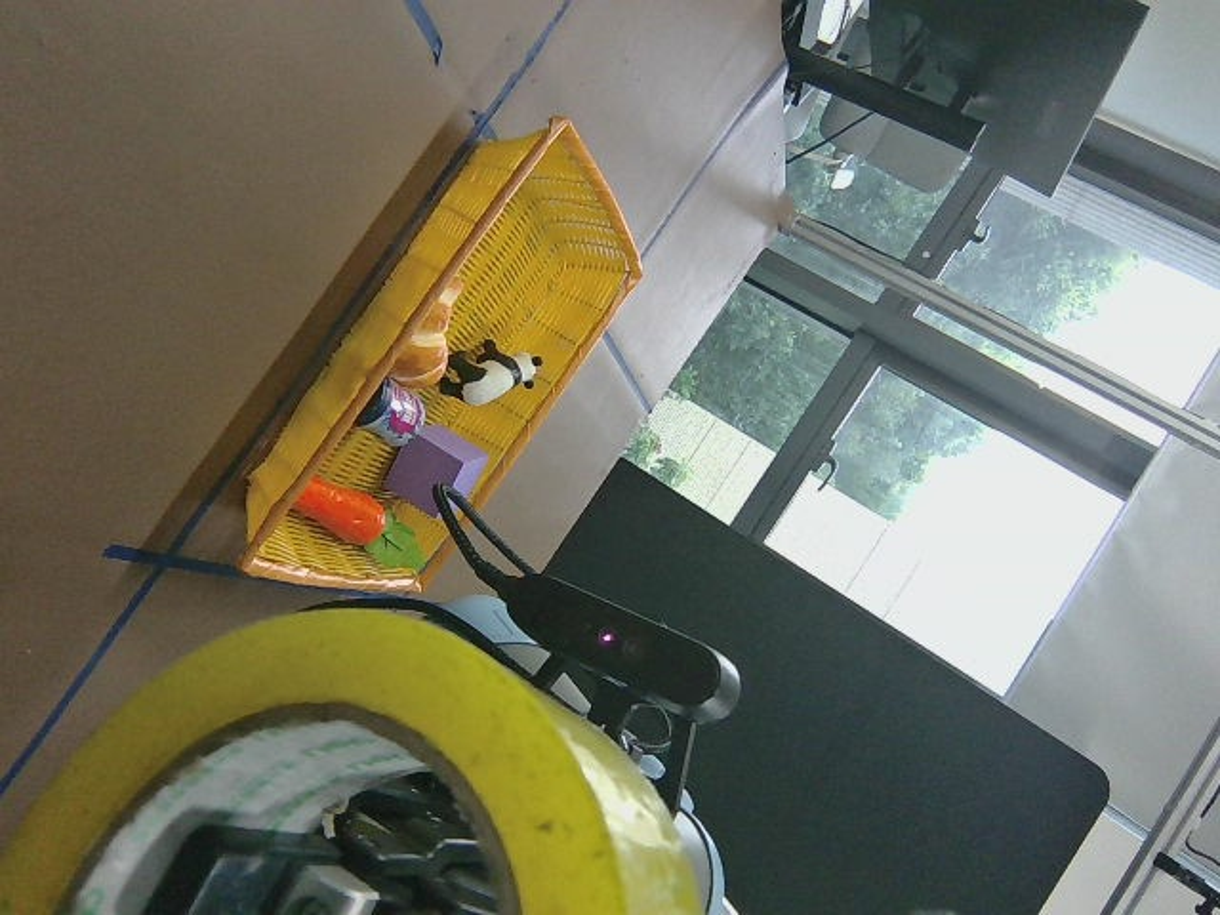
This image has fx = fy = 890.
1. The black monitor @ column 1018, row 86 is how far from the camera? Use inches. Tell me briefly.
44.6in from the camera.
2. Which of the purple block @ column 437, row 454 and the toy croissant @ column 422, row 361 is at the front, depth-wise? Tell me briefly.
It's the toy croissant.
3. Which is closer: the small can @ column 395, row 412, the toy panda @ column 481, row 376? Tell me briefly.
The small can is in front.
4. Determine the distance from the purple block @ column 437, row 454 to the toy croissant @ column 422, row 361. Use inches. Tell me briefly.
That's roughly 5.2in.
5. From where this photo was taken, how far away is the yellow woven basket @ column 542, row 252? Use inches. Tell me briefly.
I'd say 32.9in.
